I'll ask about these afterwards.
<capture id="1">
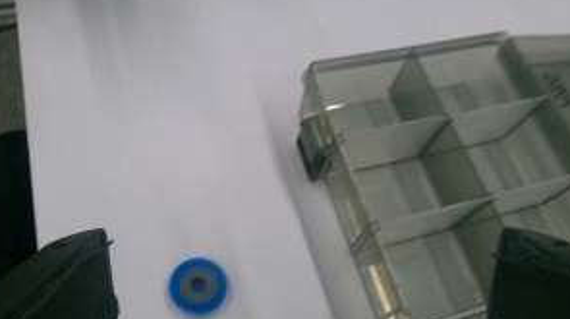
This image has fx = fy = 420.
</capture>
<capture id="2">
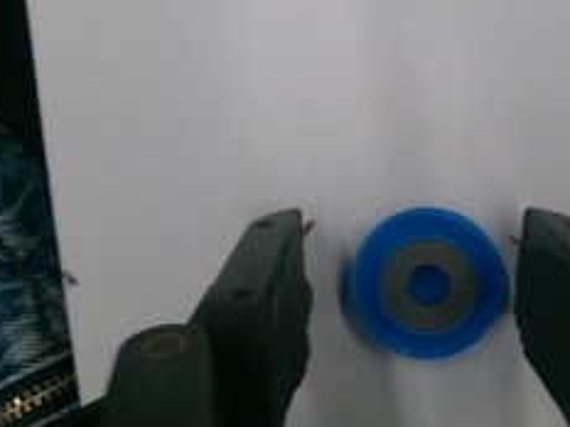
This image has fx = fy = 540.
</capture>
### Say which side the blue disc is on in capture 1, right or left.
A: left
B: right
A

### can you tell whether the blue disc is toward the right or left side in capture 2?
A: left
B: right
B

